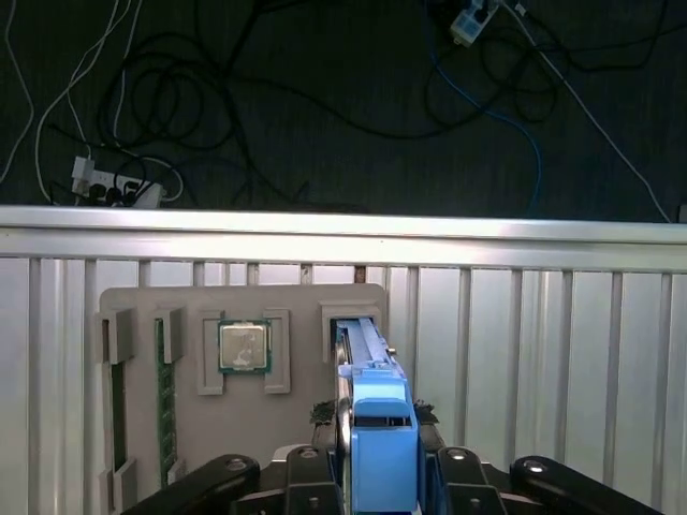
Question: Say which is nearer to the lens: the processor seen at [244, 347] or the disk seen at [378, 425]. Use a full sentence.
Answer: Of the processor seen at [244, 347] and the disk seen at [378, 425], the lower depth value goes to the disk.

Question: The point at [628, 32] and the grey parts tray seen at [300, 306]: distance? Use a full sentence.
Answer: From the point at [628, 32] to the grey parts tray seen at [300, 306] it is 1.343 m.

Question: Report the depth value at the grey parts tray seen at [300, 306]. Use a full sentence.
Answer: From where the picture was taken, the grey parts tray seen at [300, 306] is about 0.308 m away.

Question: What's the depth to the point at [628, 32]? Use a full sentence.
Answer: The point at [628, 32] is at a depth of 1.150 m.

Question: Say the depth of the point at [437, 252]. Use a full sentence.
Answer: The camera sees the point at [437, 252] at a depth of 0.319 m.

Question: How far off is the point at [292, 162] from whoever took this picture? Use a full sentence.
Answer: From the look of it, the point at [292, 162] is 1.130 m from the camera.

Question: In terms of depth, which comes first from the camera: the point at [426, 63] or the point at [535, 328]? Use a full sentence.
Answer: Of the point at [426, 63] and the point at [535, 328], the lower depth value goes to the point at [535, 328].

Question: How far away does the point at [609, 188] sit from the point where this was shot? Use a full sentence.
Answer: The point at [609, 188] is at a depth of 1.167 m.

